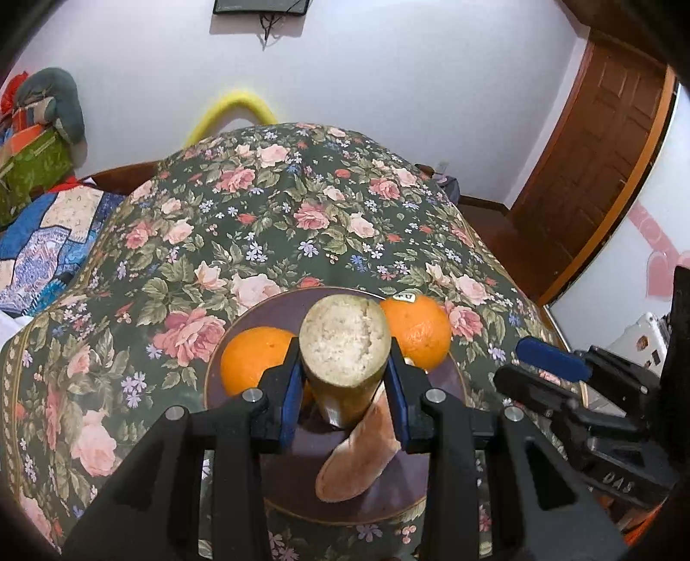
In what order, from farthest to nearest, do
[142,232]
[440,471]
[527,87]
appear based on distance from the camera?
1. [527,87]
2. [142,232]
3. [440,471]

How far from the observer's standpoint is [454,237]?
15.84 inches

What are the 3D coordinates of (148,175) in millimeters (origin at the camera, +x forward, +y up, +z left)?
(536, 281, 539)

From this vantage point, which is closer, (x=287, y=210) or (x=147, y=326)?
(x=147, y=326)

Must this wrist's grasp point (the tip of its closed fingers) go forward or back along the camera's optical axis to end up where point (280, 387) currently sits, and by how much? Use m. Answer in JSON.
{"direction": "back", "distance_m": 0.049}

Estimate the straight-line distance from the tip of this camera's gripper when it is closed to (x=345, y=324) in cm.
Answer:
4.3

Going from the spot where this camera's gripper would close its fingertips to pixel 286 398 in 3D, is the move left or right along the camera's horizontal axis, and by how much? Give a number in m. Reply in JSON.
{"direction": "left", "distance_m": 0.019}

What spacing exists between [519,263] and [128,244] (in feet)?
6.652

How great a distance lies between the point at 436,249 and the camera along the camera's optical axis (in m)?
0.354

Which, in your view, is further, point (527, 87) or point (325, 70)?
point (527, 87)

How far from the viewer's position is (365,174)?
17.56 inches

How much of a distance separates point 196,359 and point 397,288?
0.693ft

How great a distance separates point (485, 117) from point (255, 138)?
160.9 cm

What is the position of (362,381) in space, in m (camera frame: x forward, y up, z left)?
(0.081, -0.033, -0.005)

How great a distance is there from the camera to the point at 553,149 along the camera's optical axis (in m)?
1.384

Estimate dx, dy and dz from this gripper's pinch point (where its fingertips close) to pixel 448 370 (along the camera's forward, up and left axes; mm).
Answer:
(71, -42, -86)

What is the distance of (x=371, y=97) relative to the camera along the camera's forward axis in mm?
1122

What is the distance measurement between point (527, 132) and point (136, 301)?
2.307m

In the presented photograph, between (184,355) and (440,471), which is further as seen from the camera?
(184,355)

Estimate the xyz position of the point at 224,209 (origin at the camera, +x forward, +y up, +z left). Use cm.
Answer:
(30.7, 8.8, 15.6)

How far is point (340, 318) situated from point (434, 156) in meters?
1.713

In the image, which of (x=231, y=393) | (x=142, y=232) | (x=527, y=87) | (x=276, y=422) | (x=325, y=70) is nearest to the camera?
(x=276, y=422)

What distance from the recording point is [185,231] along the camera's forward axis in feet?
0.967

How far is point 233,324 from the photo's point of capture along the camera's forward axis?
0.192 metres

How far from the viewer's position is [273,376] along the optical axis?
0.284 feet

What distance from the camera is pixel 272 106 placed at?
1034 millimetres

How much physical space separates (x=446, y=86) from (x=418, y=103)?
0.217m
